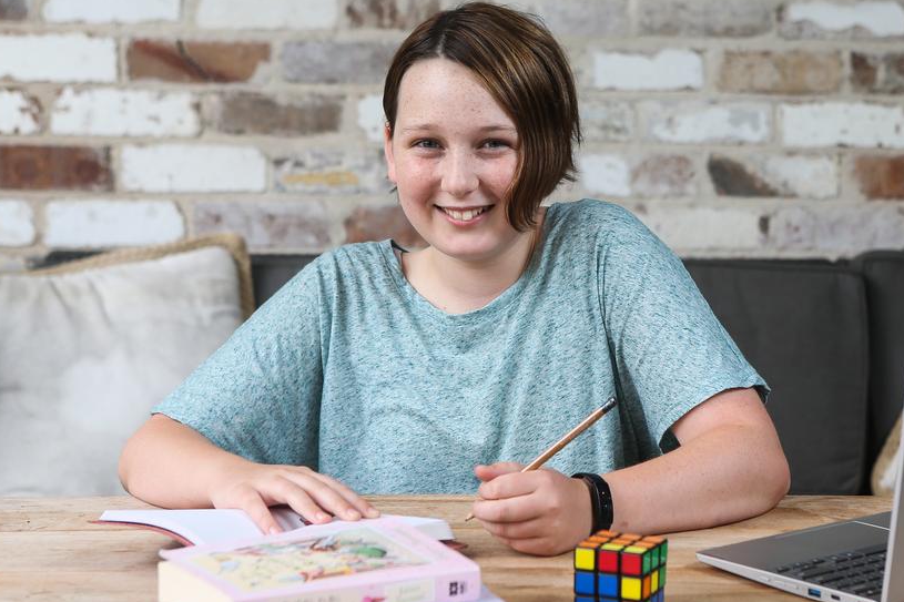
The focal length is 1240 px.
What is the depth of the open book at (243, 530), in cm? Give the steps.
Edges: (101, 523), (447, 523)
True span ≈ 30.2 cm
Span in the image = 447 − 101 = 346 px
Distance = focal length × true span ÷ span in the image = 1240 × 30.2 ÷ 346 = 108.2 cm
